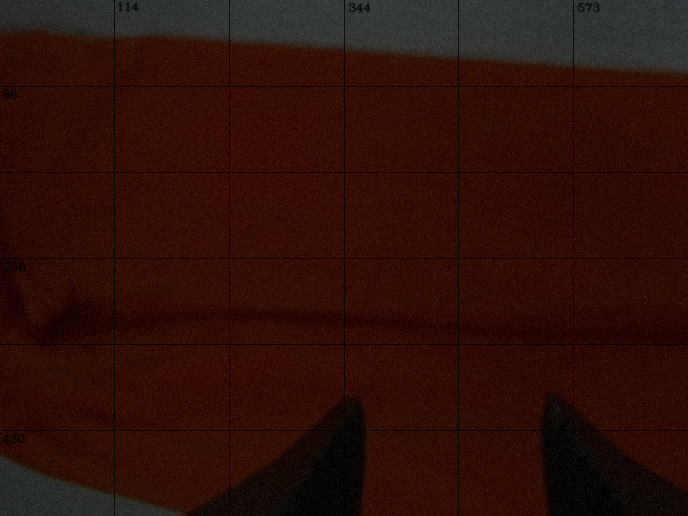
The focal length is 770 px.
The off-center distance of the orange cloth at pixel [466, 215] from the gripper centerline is 0.003 metres right.
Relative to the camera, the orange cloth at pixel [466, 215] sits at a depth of 0.283 metres.
